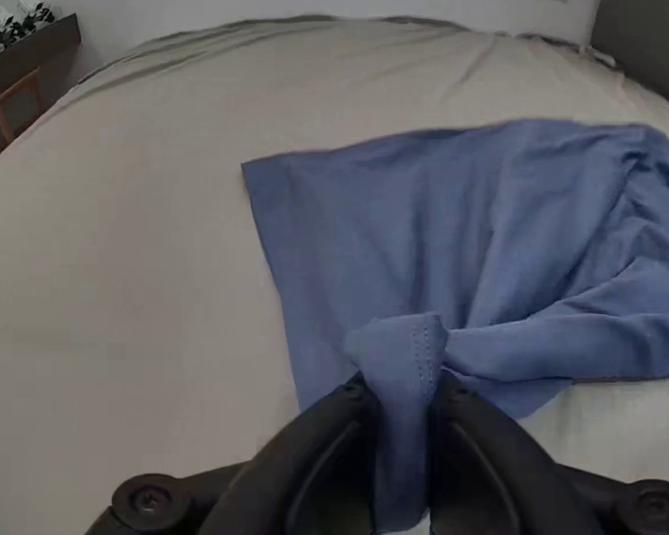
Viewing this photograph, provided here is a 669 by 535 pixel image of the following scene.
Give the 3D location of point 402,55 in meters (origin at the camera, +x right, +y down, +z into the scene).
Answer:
(0.137, -0.488, 0.645)

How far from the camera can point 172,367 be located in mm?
213

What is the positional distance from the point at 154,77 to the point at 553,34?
1.50 meters

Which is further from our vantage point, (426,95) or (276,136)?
(426,95)

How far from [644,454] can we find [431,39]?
1038 millimetres

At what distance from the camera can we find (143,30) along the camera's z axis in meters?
0.99

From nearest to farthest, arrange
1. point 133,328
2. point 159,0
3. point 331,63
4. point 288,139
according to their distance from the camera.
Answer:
point 133,328
point 288,139
point 331,63
point 159,0

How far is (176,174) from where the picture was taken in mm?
363

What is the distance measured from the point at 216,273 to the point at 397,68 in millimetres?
552

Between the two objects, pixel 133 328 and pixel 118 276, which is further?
pixel 118 276

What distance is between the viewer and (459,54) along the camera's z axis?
67.1 centimetres

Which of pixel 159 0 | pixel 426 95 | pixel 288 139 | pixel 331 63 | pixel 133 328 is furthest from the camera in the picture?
pixel 159 0

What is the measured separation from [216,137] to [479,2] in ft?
3.92

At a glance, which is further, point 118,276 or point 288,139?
point 288,139

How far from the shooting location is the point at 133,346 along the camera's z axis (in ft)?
0.73

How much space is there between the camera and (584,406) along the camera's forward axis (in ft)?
0.55

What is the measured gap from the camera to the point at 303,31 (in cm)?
85.1

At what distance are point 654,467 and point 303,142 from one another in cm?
47.0

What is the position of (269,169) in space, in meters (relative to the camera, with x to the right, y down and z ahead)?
(-0.073, -0.104, 0.347)

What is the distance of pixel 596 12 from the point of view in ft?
2.65

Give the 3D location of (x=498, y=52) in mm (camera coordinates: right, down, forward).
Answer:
(445, -616, 724)

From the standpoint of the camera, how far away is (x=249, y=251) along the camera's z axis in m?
0.28

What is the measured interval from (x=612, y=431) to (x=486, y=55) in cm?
89.3
